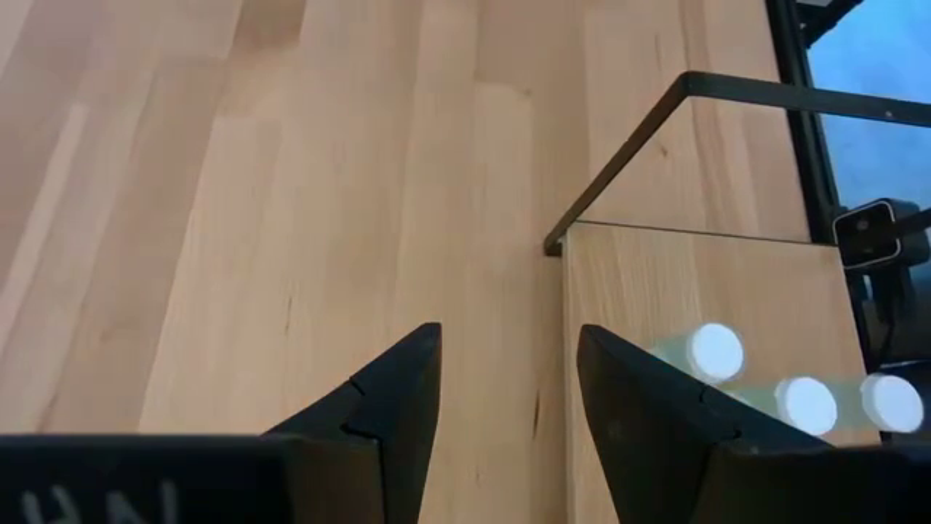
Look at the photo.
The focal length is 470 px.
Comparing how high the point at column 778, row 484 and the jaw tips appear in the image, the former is lower.
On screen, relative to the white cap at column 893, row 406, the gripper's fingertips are higher.
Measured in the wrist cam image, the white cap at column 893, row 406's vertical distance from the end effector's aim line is 3 inches down.
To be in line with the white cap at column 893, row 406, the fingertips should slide 8 inches right.
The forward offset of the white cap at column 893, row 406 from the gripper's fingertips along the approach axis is 4 inches.
